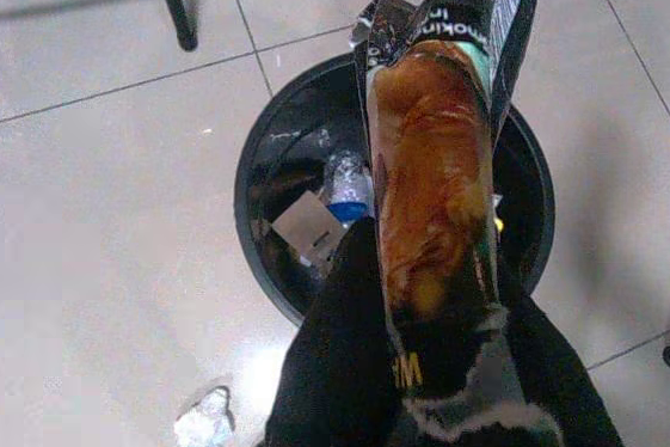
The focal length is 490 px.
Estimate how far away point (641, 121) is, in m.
0.733
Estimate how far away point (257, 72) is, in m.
0.665
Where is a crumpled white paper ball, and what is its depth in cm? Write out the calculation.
Position in the image: (204, 423)
Edges: (193, 406), (225, 442)
Apparent span = √((225 - 193)² + (442 - 406)²) = 48 px
Physical span ≈ 5.3 cm
Depth = focal length × physical span / apparent span = 490 × 5.3 / 48 = 54.1 cm
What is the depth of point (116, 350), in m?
0.567
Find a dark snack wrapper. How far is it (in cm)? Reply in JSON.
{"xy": [434, 179], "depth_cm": 6.0}
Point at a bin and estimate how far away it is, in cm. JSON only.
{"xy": [254, 175], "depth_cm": 38.9}
